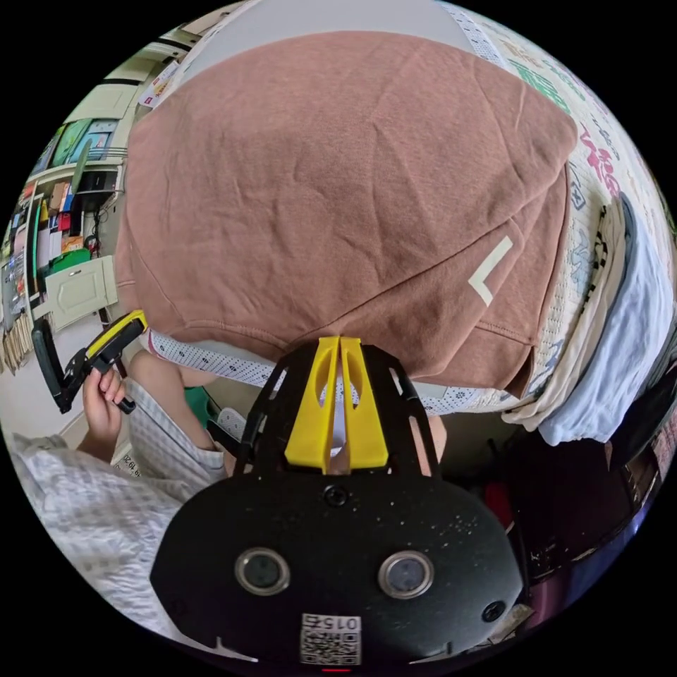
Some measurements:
closest between the point at (495, 313) and the point at (470, 367): The point at (495, 313).
the point at (296, 259) observed depth: 15 centimetres.
distance from camera to the point at (507, 384): 17 centimetres.
larger camera distance the point at (260, 235) or the point at (211, 351): The point at (211, 351).
